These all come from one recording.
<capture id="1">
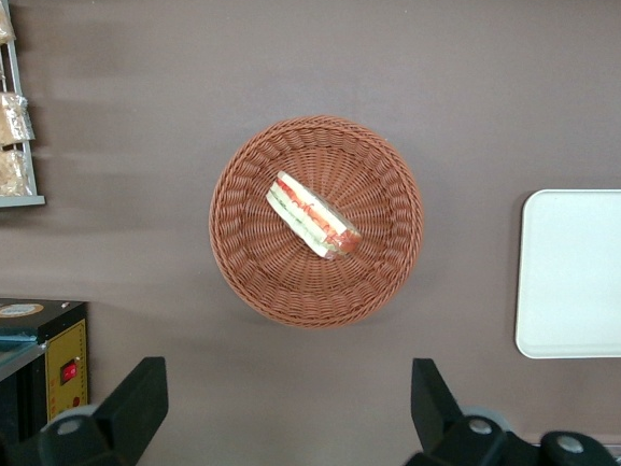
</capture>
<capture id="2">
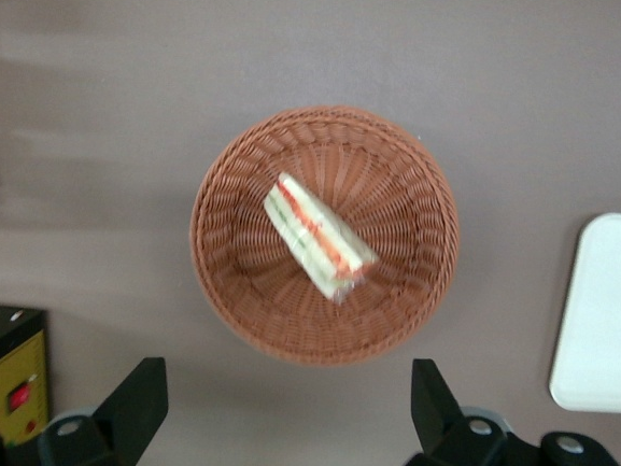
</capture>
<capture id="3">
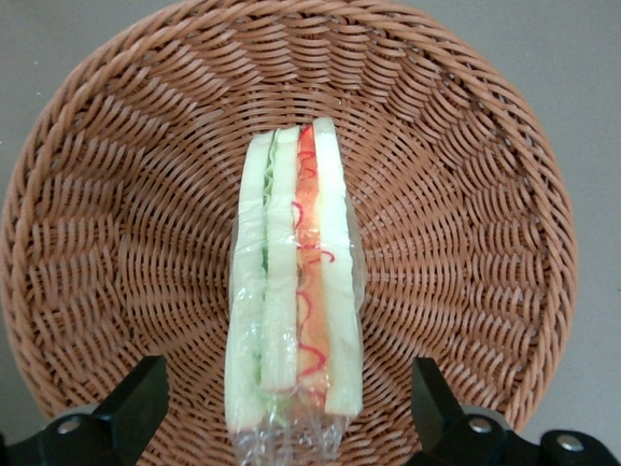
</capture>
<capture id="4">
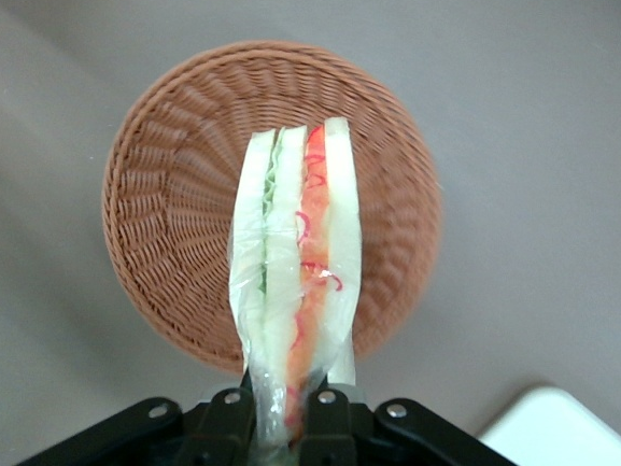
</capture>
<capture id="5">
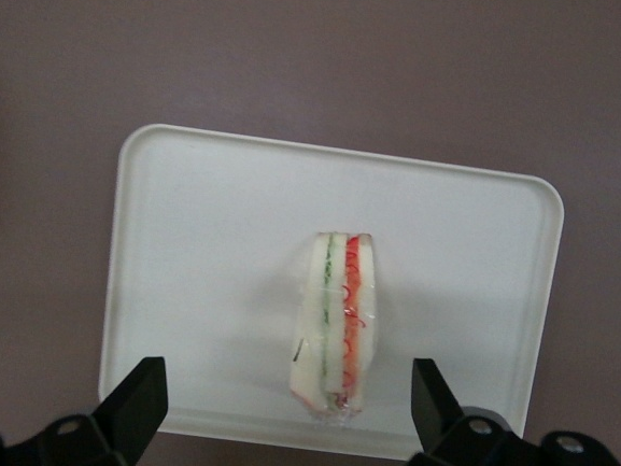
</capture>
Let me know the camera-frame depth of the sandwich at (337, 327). About 29.5 cm
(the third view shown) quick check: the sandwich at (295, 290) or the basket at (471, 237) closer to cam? The sandwich
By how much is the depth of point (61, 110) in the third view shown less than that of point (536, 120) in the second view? 27.2 cm
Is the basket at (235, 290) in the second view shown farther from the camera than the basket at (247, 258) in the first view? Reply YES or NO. NO
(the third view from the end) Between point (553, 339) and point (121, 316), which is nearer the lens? Point (553, 339)
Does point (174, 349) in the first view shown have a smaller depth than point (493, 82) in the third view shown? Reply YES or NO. NO
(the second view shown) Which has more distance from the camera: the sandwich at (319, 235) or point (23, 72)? Point (23, 72)
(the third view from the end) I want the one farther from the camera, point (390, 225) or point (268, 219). Point (390, 225)
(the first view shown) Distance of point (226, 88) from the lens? About 60.5 cm
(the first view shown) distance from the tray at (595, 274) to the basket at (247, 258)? About 53.6 cm
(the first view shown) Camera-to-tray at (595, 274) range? About 63.3 cm
